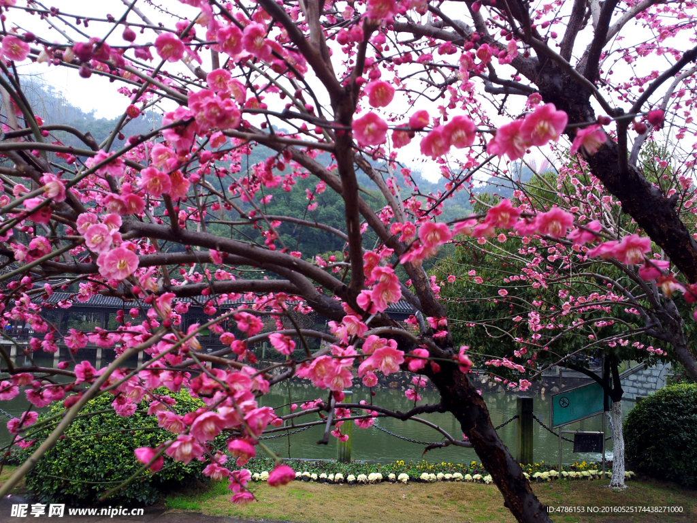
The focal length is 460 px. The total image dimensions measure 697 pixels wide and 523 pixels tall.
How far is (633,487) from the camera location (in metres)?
5.54

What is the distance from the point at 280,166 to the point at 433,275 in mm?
5631

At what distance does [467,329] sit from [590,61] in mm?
4471

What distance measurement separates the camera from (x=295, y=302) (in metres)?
4.06

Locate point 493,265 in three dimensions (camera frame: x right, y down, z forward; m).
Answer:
(2.11, 0.05, 6.65)

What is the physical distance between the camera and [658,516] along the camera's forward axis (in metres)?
4.64

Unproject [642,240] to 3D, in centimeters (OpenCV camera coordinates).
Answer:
(79, -6, 122)

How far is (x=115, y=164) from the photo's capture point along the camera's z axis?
1662 millimetres

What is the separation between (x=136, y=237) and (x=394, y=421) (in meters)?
10.3

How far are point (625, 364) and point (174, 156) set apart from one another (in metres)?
20.1

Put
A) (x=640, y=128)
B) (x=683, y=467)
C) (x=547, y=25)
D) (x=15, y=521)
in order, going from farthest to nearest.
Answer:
(x=683, y=467) > (x=15, y=521) > (x=547, y=25) > (x=640, y=128)

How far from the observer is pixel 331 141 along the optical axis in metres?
2.00

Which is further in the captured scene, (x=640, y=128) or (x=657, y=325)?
(x=657, y=325)

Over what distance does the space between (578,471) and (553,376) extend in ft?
42.7

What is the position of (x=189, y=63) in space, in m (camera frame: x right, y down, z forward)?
(-0.86, -1.07, 2.46)

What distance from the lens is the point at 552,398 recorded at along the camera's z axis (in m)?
5.73

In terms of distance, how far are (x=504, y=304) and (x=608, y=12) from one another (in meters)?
4.84

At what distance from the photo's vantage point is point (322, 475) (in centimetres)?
541

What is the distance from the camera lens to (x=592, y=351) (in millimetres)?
5879

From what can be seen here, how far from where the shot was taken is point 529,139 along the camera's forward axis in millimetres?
1193

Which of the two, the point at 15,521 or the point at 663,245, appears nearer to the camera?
the point at 663,245

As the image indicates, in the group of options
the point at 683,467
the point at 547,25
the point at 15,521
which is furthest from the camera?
the point at 683,467

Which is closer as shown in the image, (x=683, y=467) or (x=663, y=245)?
(x=663, y=245)
